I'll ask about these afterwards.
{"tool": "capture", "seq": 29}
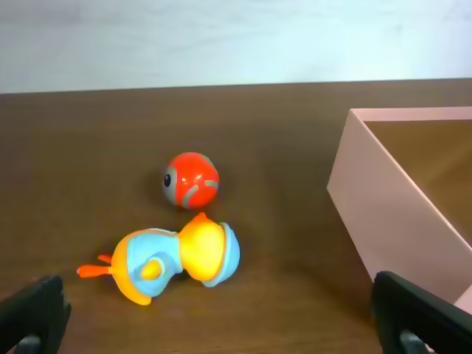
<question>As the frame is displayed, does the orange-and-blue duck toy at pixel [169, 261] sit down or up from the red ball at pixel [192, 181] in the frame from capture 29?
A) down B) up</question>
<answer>A</answer>
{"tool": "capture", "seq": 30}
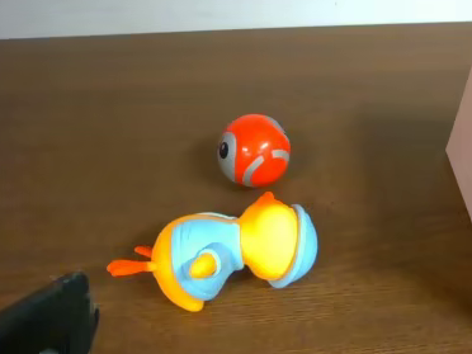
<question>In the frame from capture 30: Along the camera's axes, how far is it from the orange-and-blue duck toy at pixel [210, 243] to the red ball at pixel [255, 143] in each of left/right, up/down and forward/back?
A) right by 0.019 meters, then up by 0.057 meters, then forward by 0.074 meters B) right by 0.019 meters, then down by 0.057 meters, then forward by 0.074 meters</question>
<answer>A</answer>
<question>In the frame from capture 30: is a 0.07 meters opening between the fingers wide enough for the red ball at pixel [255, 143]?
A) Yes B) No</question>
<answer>A</answer>
